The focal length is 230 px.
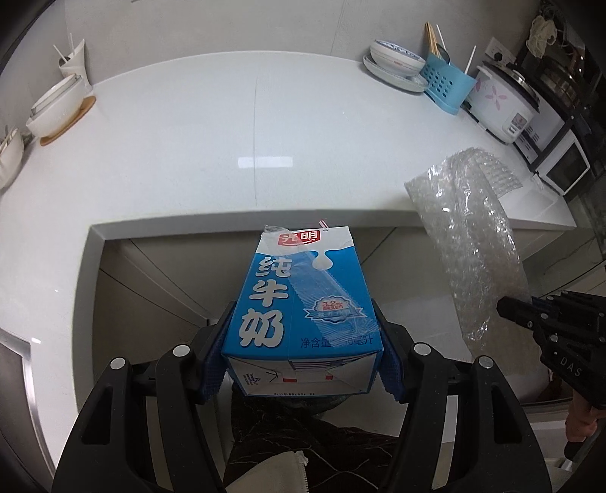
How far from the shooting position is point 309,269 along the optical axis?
118 mm

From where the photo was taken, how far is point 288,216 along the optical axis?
24.1cm

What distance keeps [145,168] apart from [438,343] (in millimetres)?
1378

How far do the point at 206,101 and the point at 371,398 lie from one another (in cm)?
119.7

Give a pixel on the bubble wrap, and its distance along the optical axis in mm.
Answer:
[470, 235], 146 mm

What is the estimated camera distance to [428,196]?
141mm

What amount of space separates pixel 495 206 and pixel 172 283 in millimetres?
530

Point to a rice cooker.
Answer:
(504, 102)

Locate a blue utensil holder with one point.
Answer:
[447,83]

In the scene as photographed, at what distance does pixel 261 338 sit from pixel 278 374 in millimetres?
16

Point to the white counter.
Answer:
(189, 152)

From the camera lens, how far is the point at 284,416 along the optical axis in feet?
1.377

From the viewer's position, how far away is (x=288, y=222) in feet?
0.813

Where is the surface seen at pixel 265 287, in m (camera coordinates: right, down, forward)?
(-0.017, 0.017, 0.107)

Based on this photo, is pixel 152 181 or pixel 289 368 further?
pixel 152 181

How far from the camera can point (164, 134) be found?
0.852 ft

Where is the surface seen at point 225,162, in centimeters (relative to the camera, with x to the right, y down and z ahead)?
(-8.7, -10.1, 24.7)

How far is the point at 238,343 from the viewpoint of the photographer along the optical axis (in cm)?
8.1

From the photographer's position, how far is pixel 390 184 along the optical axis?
0.271m

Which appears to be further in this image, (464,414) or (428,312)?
(428,312)

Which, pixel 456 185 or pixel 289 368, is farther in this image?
pixel 456 185
